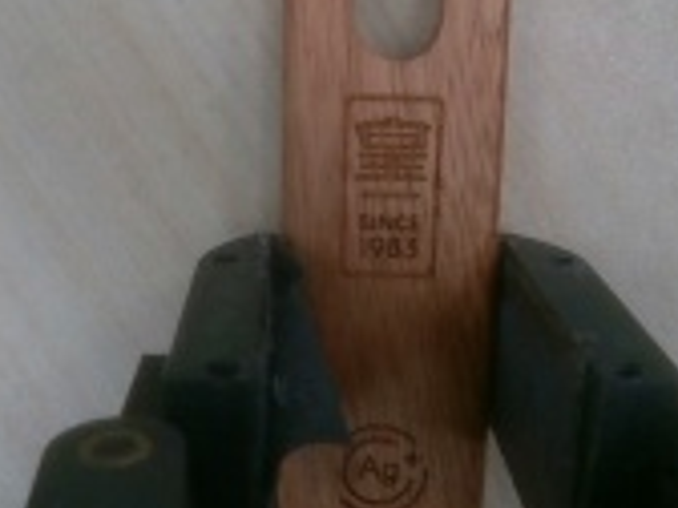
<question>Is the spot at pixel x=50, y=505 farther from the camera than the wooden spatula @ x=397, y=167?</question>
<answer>no</answer>
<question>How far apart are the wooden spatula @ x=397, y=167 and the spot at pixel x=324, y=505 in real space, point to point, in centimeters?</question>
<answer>About 3.8 cm apart.</answer>
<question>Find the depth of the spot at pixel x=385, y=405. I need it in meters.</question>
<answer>Somewhere near 0.095 m.</answer>
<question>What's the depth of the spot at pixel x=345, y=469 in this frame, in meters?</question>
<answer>Its depth is about 0.096 m.</answer>
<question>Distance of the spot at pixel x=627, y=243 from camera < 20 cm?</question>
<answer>yes</answer>
